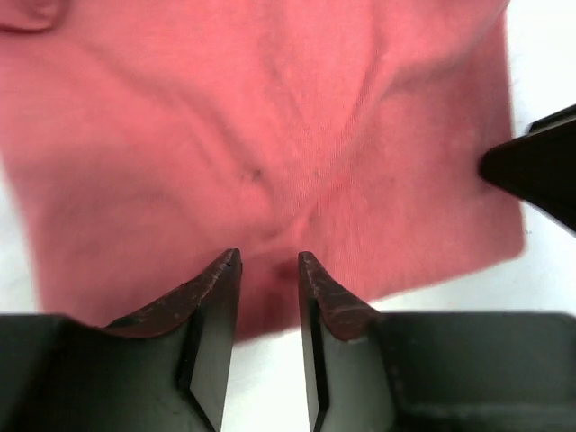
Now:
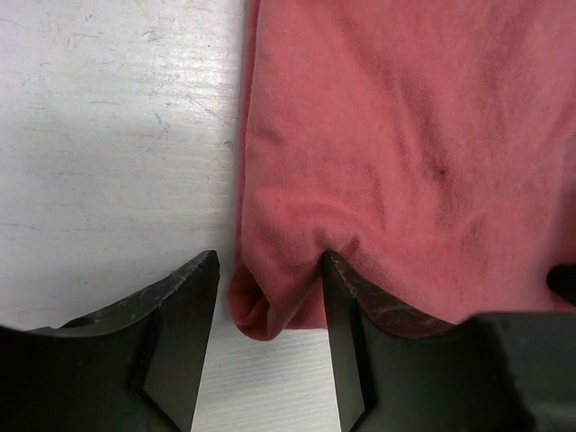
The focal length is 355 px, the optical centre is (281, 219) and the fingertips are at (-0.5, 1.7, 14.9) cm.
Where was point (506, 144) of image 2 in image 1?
[308, 130]
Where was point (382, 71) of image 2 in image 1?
[155, 88]
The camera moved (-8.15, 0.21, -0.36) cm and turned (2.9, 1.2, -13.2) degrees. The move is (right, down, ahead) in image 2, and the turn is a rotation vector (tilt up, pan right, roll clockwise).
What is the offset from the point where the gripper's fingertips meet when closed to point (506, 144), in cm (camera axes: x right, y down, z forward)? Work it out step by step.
Same point in image 1: (308, 130)
Lens distortion: small
With the camera's turn undone = (308, 130) rotated by (-2.9, -1.2, 13.2) degrees = (318, 156)
Disparity in x = 318 − 506 = -188 px
Pixels from centre = 318 − 281 = 37 px
Depth = (focal length × move right − pixels from centre × move ahead) / disparity = (355 × (-8.15) − 37 × (-0.36)) / (-188) = (-2893.25 − (-13.32)) / (-188) = -2879.93 / (-188) = 15.3 cm
Right of the camera = (x − centre x) × depth / focal length = (506 − 281) × 15.3 / 355 = 9.7 cm
Down from the camera = (y − centre y) × depth / focal length = (144 − 219) × 15.3 / 355 = -3.2 cm
Offset = (right, down, depth) − fingertips = (9.7, -3.2, 15.3) − (-0.5, 1.7, 14.9) = (10.2, -4.9, 0.4) cm
Between the fingers? no
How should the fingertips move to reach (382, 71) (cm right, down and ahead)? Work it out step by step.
Same point in image 1: (155, 88)
Lens distortion: small
With the camera's turn undone = (155, 88) rotated by (-2.9, -1.2, 13.2) degrees = (180, 81)
Disparity in x = 180 − 382 = -202 px
Pixels from centre = 180 − 281 = -101 px
Depth = (focal length × move right − pixels from centre × move ahead) / disparity = (355 × (-8.15) − (-101) × (-0.36)) / (-202) = (-2893.25 − 36.36) / (-202) = -2929.61 / (-202) = 14.5 cm
Right of the camera = (x − centre x) × depth / focal length = (382 − 281) × 14.5 / 355 = 4.1 cm
Down from the camera = (y − centre y) × depth / focal length = (71 − 219) × 14.5 / 355 = -6.0 cm
Offset = (right, down, depth) − fingertips = (4.1, -6.0, 14.5) − (-0.5, 1.7, 14.9) = (4.6, -7.7, -0.4) cm
Between the fingers? no
